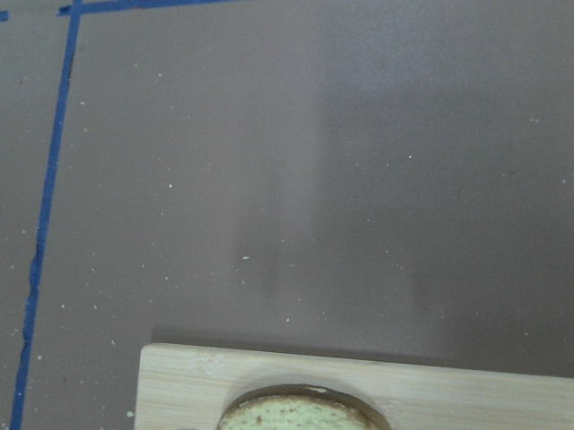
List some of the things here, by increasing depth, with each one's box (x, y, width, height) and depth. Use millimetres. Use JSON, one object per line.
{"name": "bread slice", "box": [217, 384, 173, 46], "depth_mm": 238}
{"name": "wooden cutting board", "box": [135, 344, 439, 86], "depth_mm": 270}

